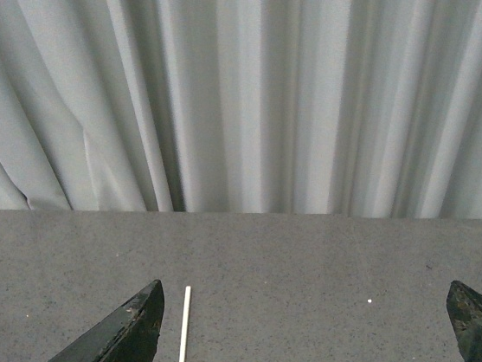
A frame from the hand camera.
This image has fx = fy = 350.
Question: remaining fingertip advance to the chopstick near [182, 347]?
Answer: 19.7 centimetres.

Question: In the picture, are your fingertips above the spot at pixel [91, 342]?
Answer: Yes.

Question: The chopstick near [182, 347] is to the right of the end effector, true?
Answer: no

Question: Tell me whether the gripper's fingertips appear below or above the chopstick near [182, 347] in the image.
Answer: Above.

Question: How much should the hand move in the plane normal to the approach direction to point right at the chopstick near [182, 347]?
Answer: Left by 11.4 centimetres / down by 27.5 centimetres.

